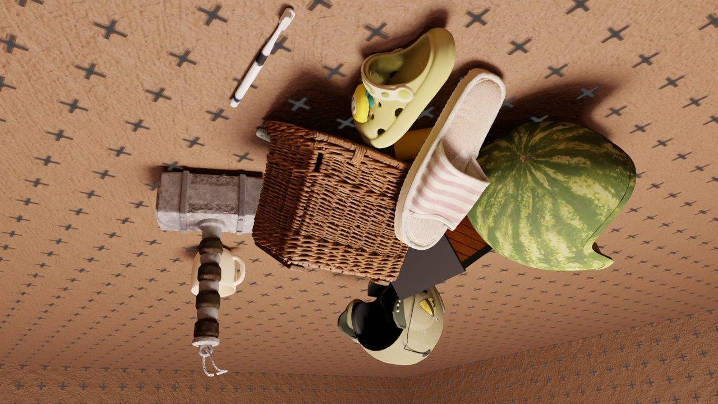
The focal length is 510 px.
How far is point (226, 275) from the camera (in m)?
1.109
